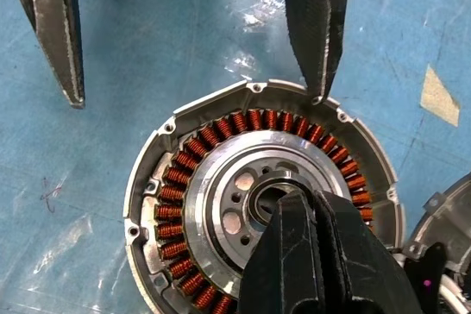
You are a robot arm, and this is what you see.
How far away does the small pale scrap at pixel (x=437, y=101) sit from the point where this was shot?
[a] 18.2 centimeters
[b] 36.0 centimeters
[a] 18.2 centimeters
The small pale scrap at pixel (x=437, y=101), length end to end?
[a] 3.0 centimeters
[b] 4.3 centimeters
[a] 3.0 centimeters
